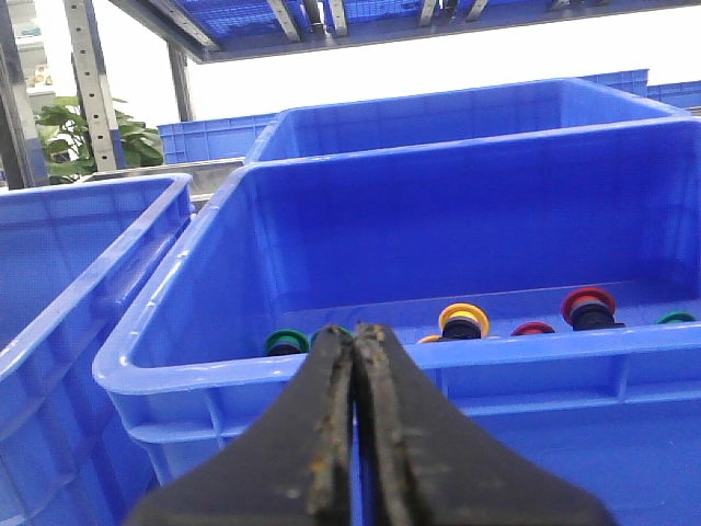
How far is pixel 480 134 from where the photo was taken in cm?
81.2

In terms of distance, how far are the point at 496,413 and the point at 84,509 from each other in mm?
223

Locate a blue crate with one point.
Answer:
(175,362)

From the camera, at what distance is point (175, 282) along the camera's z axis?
299 mm

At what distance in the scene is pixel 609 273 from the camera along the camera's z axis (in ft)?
1.765

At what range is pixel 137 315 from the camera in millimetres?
263

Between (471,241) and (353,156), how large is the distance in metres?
0.144

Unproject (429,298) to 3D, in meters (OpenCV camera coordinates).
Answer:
(0.081, 0.062, 0.551)

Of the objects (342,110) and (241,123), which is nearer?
(342,110)

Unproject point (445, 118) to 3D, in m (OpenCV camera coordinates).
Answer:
(0.140, -0.179, 0.804)

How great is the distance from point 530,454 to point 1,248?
0.515m

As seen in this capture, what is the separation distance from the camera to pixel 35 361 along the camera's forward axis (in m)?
0.253

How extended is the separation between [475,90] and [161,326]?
0.641 meters

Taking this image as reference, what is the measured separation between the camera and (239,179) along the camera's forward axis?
46.9 centimetres

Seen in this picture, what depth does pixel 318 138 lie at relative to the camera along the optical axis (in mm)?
818

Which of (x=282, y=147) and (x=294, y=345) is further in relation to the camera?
(x=282, y=147)

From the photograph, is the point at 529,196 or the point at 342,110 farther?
the point at 342,110

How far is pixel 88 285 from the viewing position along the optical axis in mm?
302
